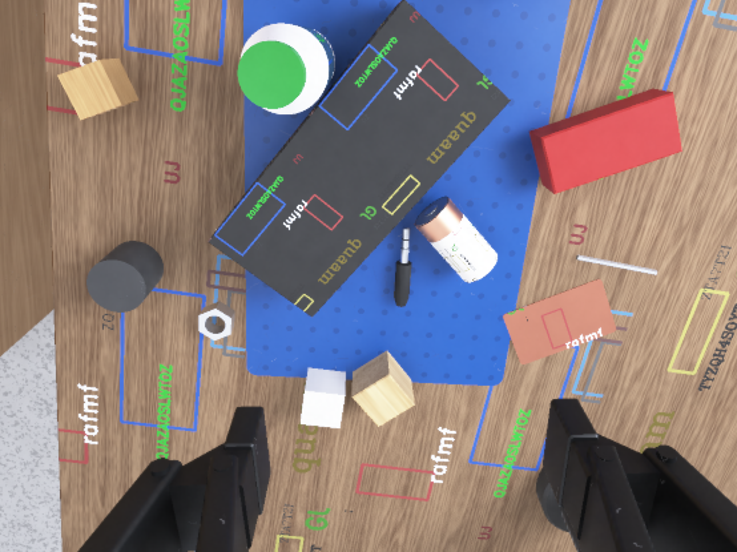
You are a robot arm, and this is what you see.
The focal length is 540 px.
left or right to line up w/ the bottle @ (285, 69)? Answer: Looks like left.
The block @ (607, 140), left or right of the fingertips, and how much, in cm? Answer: Probably 16 cm right.
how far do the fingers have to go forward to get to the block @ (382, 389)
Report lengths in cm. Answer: 23 cm forward.
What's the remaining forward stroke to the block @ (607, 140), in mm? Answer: 248 mm from the fingertips.
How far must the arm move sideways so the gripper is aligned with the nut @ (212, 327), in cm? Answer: That's 14 cm left.
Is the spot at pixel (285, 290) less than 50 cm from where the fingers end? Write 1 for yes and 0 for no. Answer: 1
